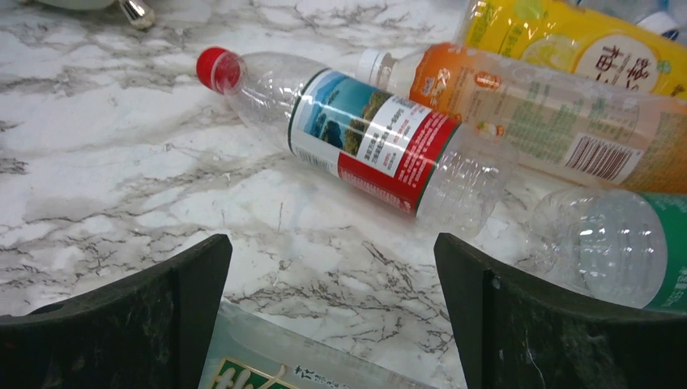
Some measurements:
If the camera had to dodge the red cap at (218, 66), which way should it dodge, right or left?
Right

If a vertical line swept across the image from left to right, which would it hit last: the white cap at (373, 56) or the red cap at (218, 66)?
The white cap

